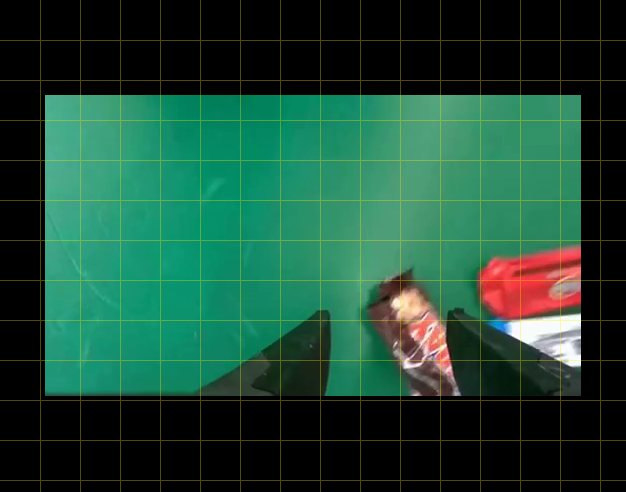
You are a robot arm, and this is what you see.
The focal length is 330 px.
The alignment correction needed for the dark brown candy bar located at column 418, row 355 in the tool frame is 2 cm right and 4 cm down.
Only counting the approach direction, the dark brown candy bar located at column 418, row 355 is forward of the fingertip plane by 3 cm.
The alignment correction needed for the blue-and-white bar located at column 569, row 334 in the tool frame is 10 cm right and 4 cm down.
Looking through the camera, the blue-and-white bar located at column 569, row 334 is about 17 cm away.
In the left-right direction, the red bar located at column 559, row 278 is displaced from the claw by 10 cm right.
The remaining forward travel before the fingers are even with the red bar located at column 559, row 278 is 7 cm.
